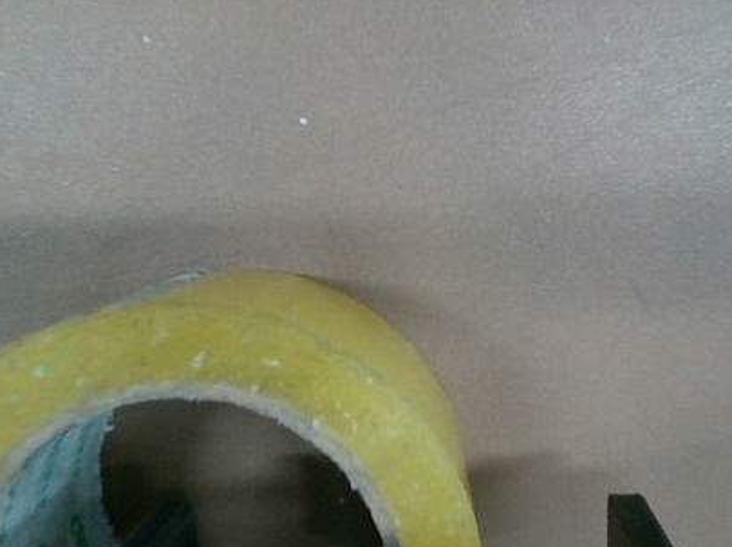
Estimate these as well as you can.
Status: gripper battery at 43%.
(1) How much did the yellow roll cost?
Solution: The photo doesn't show a price, so I can't tell what it cost.
(2) How much should the end effector move right or left, up or down, and forward or back to get to the tape at (302,363)? A rough figure will do.
Solution: left by 2 cm, then up by 5 cm, then back by 4 cm
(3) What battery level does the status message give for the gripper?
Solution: The gripper battery is at 43%.
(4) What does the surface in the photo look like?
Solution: A plain, brownish-grey flat surface
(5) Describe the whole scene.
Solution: A roll of yellow tape lies at the lower left on a plain brownish-grey surface, partly cut off by the edge of the photo. Its cardboard core has green printing on the inside. A dark tip, probably part of the gripper, pokes in at the bottom right, and a few small white specks are on the surface.
